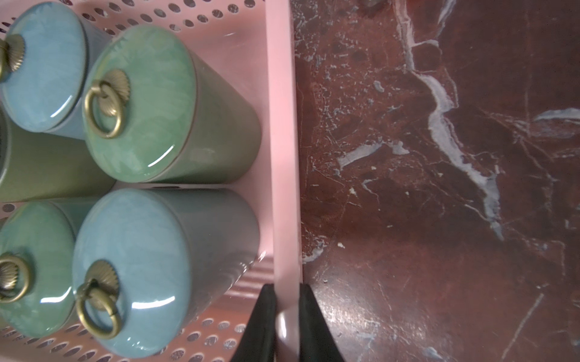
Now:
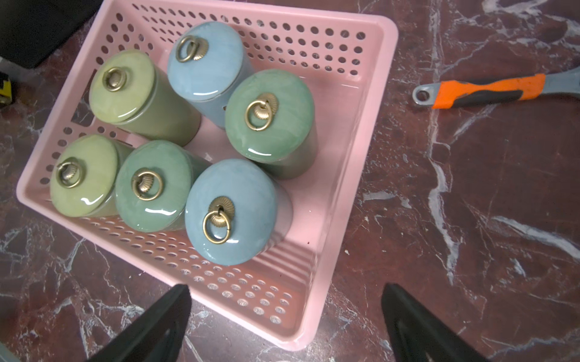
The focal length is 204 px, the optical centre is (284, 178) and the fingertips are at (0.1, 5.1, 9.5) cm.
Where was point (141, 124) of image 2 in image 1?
[19, 188]
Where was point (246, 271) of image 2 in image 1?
[221, 317]
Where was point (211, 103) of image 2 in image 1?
[77, 122]
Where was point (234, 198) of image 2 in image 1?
[114, 258]
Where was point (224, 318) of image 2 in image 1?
out of view
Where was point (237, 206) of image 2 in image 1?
[120, 268]
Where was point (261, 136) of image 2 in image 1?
[126, 142]
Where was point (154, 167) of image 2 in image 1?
[12, 248]
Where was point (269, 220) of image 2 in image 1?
[179, 272]
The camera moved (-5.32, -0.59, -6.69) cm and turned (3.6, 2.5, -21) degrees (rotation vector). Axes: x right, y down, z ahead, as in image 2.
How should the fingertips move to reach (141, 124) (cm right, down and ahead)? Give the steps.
Match in image 1: (19, 188)
Lens distortion: small
With the camera's turn undone = (19, 188) rotated by (-3.6, -2.5, 21) degrees = (9, 99)
Shift in x = 9 - 141 = -132 px
Pixels from centre = 9 - 284 = -275 px
Depth = (focal length * move right - pixels from centre * move ahead) / shift = (204 * (-5.32) - (-275) * (-6.69)) / (-132) = (-1085.28 - 1839.75) / (-132) = -2925.03 / (-132) = 22.2 cm
Right of the camera: about -15.6 cm
Down from the camera: about -5.4 cm
Offset = (right, down, depth) - fingertips = (-15.6, -5.4, 22.2) - (0.1, 5.1, 9.5) = (-15.7, -10.5, 12.7) cm
Would the fingertips close on that exact spot? no
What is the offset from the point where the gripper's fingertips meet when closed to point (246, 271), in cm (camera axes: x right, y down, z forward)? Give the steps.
Match in image 1: (221, 317)
Lens distortion: small
With the camera's turn undone = (221, 317) rotated by (-3.6, -2.5, 21) degrees = (157, 303)
Shift in x = 157 - 246 = -89 px
Pixels from centre = 157 - 284 = -127 px
Depth = (focal length * move right - pixels from centre * move ahead) / shift = (204 * (-5.32) - (-127) * (-6.69)) / (-89) = (-1085.28 - 849.63) / (-89) = -1934.91 / (-89) = 21.7 cm
Right of the camera: about -4.1 cm
Down from the camera: about 9.3 cm
Offset = (right, down, depth) - fingertips = (-4.1, 9.3, 21.7) - (0.1, 5.1, 9.5) = (-4.2, 4.2, 12.2) cm
Would the fingertips close on that exact spot? no
